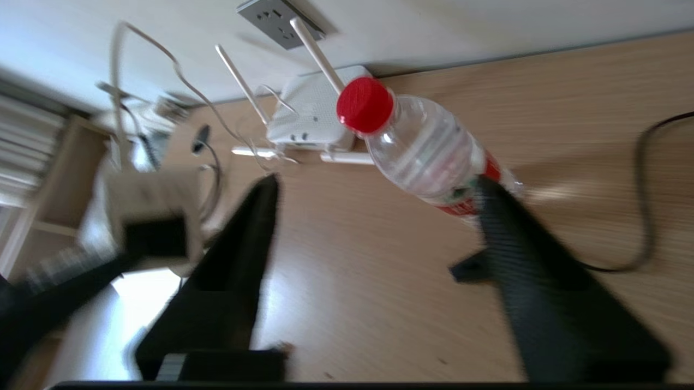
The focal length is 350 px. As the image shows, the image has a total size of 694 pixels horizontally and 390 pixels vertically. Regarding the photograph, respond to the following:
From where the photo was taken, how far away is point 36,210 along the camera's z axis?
159.5 centimetres

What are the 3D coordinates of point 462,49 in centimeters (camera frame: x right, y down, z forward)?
(13.8, -17.3, 41.6)

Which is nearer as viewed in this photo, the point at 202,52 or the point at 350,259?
the point at 350,259

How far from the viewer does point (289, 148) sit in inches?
24.39

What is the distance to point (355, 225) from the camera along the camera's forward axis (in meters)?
0.460

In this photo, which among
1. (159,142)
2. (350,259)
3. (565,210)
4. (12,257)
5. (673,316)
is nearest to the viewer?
(673,316)

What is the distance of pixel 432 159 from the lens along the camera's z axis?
0.748 ft

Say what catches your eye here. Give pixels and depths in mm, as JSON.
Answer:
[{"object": "wall socket", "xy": [280, 19], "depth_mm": 460}]

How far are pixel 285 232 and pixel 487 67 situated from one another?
36.4 cm

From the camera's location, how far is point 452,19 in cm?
37.8

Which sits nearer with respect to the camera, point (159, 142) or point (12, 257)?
point (159, 142)

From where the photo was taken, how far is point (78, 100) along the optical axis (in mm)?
1439

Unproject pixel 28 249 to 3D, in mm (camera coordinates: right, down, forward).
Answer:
(-1430, 245, 1568)

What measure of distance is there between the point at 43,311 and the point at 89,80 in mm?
1272

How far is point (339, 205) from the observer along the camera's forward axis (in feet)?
1.618

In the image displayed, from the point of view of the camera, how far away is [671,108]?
0.900ft

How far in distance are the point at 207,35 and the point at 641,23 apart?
59.8 cm

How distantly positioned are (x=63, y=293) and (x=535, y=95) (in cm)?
40.1
